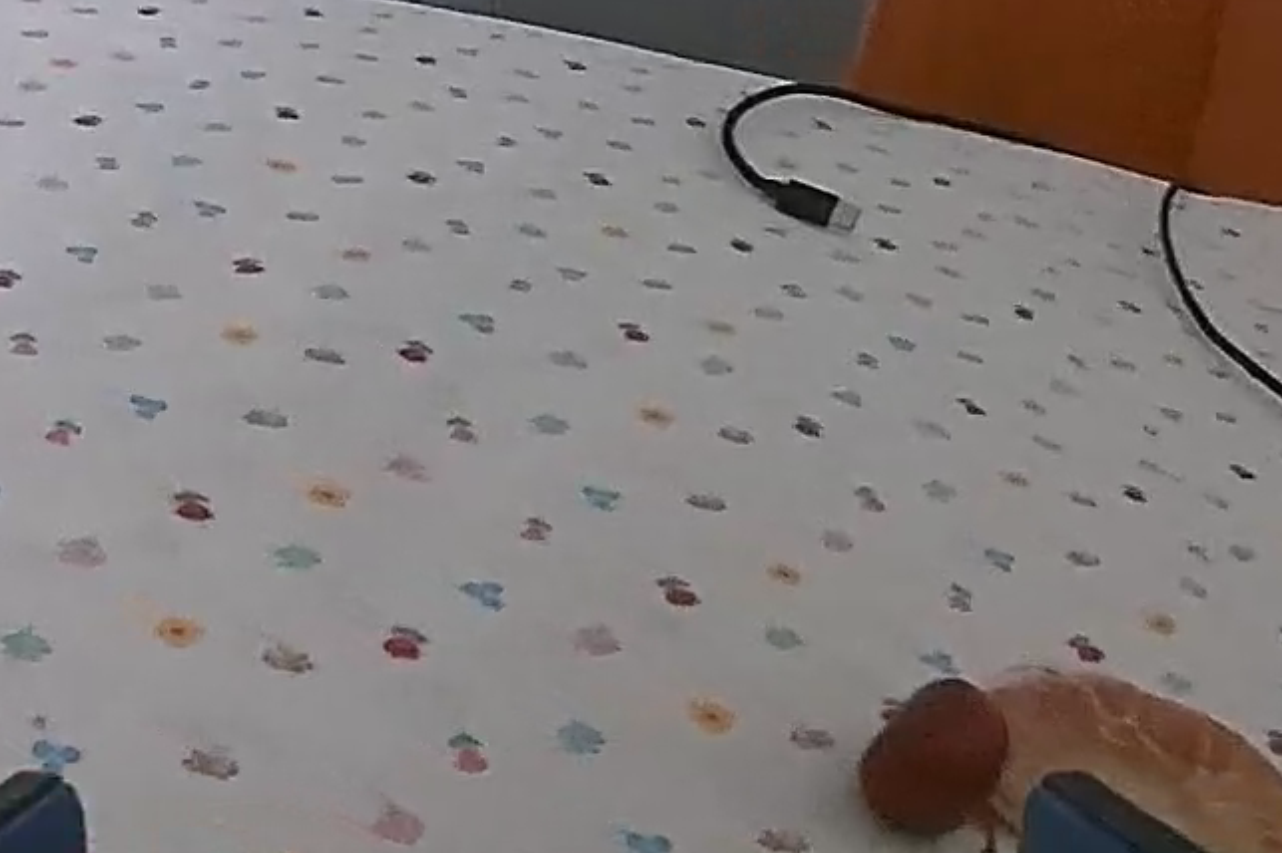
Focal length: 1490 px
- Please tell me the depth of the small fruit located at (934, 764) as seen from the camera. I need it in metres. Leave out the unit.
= 0.232
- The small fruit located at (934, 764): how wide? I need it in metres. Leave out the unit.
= 0.027
